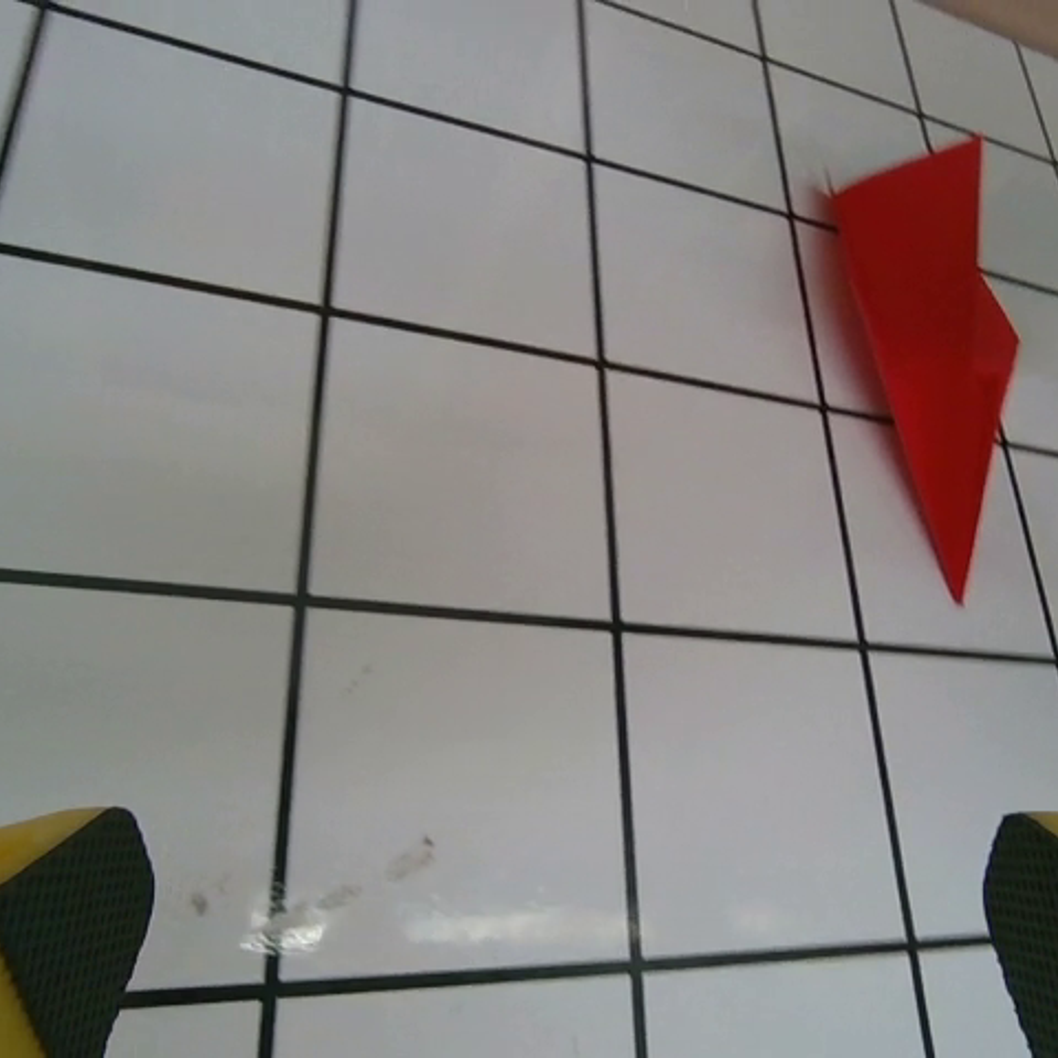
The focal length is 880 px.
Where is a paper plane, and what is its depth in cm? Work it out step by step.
Position in the image: (940, 331)
Edges: (904, 164), (976, 525)
Span in the image = √((976 − 904)² + (525 − 164)²) = 368 px
True span ≈ 15.7 cm
Distance from the camera = focal length × true span ÷ span in the image = 880 × 15.7 ÷ 368 = 37.5 cm
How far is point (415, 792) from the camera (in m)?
0.242
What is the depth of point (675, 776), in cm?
27.2
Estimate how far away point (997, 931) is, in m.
0.093
